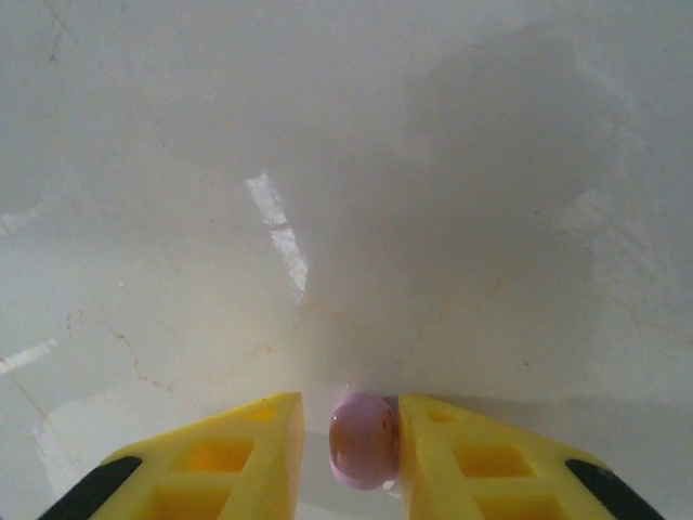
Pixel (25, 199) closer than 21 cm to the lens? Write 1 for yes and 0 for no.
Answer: 1
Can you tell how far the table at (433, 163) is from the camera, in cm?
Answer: Looks like 8.0 cm.
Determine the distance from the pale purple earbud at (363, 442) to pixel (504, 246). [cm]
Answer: 5.0 cm or so.
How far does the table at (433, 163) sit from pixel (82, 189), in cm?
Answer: 8.5 cm or so.
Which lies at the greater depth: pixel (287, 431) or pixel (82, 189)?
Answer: I think pixel (82, 189).
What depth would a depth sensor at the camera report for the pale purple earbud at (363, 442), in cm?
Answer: 9.0 cm from the camera.
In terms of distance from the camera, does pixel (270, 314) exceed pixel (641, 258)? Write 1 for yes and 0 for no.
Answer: 1
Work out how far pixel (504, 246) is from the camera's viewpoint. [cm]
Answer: 8.1 cm from the camera.
